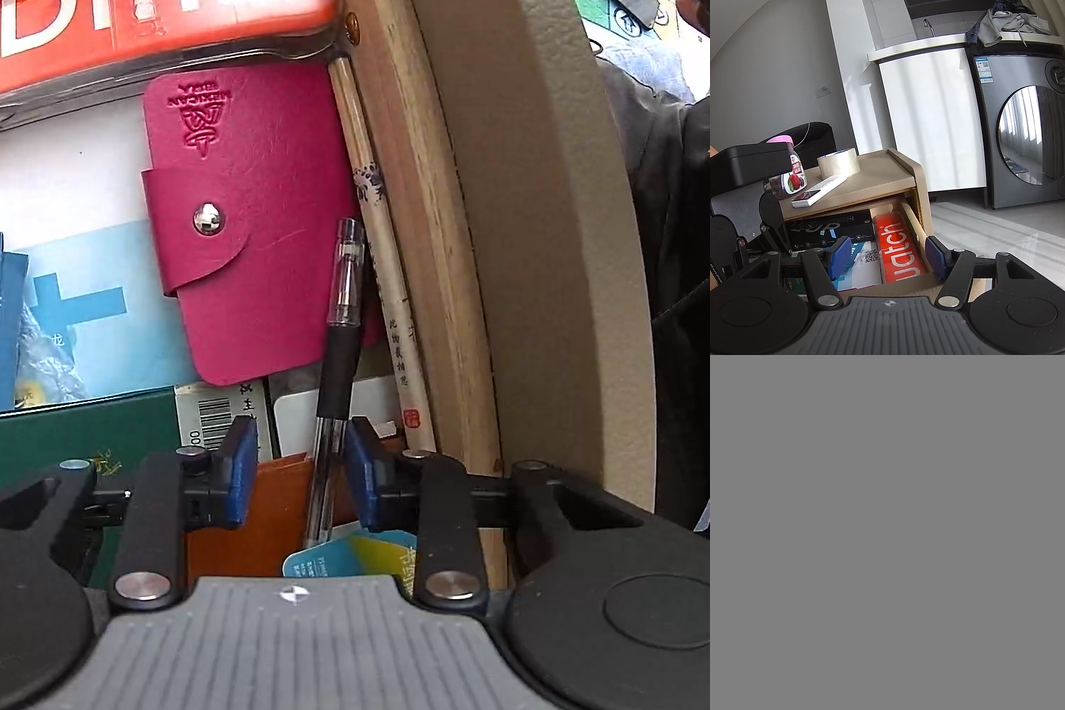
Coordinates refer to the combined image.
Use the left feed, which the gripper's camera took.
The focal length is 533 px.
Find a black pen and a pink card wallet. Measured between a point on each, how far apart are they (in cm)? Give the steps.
Black pen: pixel (339, 365), depth ≈ 16.4 cm
Pink card wallet: pixel (251, 223), depth ≈ 16.4 cm
Difference across the image ≈ 5.2 cm
Depth difference = 16.4 - 16.4 = 0.0 cm
Straight-line distance = √(difference across the image² + depth difference²) = √(5.2² + 0.0²) = 5.2 cm
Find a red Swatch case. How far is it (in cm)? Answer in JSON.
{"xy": [58, 11], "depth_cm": 14.7}
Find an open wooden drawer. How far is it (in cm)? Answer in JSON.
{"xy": [441, 223], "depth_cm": 13.8}
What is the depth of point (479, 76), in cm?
11.2
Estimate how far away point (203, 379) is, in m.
0.162
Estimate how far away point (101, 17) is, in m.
0.149
